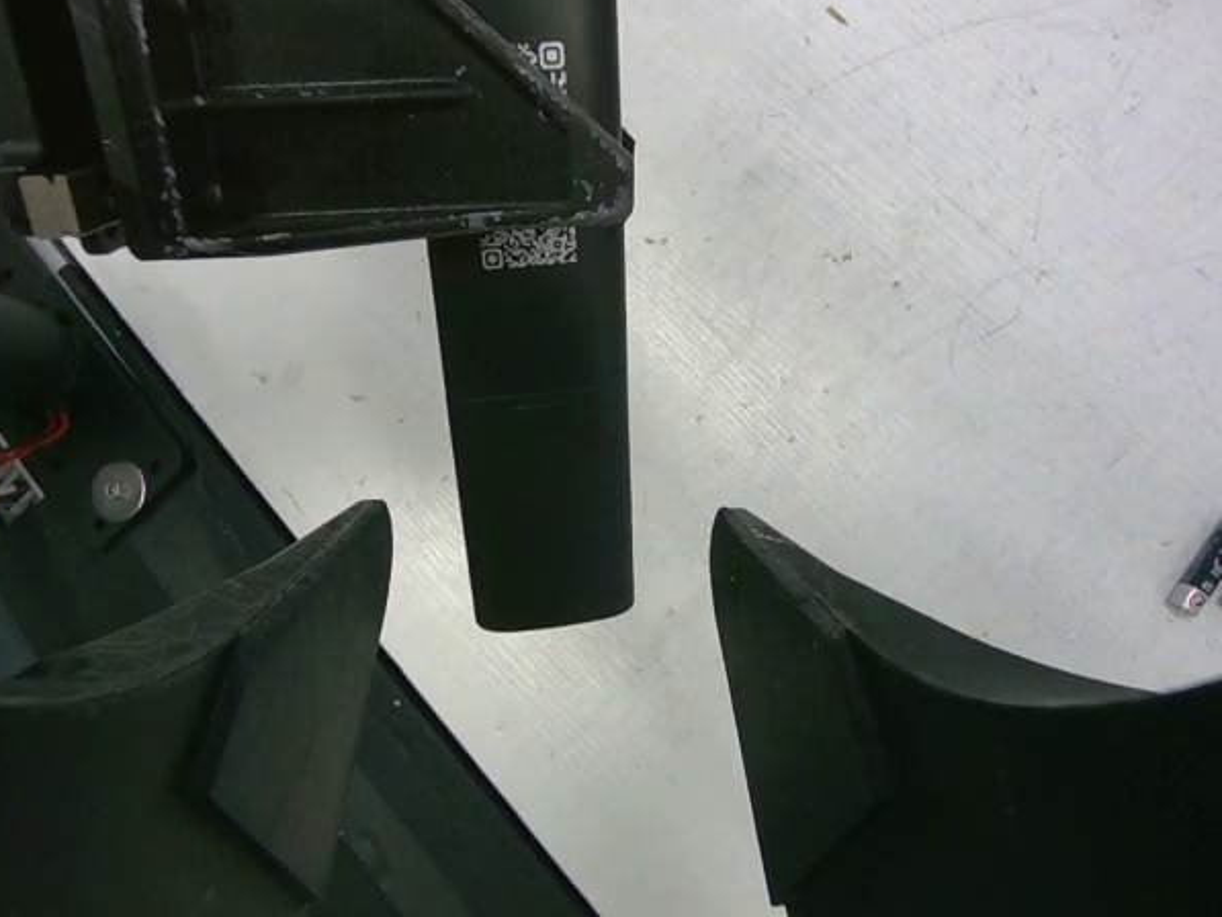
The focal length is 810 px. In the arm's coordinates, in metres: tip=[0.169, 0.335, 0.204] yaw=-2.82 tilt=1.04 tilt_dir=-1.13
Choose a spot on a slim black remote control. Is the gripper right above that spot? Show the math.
Slim black remote control: pixel (529, 406)
Going straight down, the gripper lands at: (575, 528)
Error right in the image ≈ -0.007 m
Error up in the image ≈ 0.024 m
Image right, in the arm's axes = (cos(yaw), sin(yaw)) = (cos(-2.82), sin(-2.82)) = (-0.949, -0.316)
Image up, in the arm's axes = (-sin(yaw), cos(yaw)) = (0.316, -0.949)
Move = error right · image right + error up · image up = -0.007 · (-0.949, -0.316) + 0.024 · (0.316, -0.949) = (0.014, -0.021) m
New position = tip + move = (0.169, 0.335) + (0.014, -0.021) = (0.183, 0.314) m
Distance to move = √(0.014² + (-0.021)²) = 0.025 m
Lined up (within 0.02 m)? 0.025 ≥ 0.02, so no
